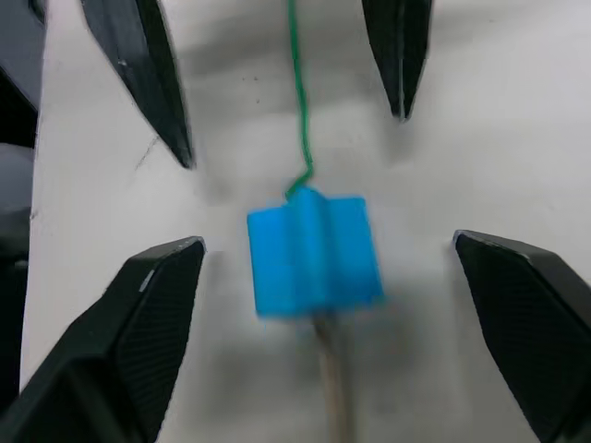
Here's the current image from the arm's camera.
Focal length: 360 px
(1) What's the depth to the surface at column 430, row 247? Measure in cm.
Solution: 11.4cm.
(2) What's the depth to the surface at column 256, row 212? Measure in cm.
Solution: 10.3cm.
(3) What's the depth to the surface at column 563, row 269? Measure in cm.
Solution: 6.8cm.
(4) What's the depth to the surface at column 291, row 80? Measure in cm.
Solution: 14.2cm.
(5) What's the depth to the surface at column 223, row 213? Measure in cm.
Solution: 12.4cm.
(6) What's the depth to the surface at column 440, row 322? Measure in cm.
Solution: 10.4cm.
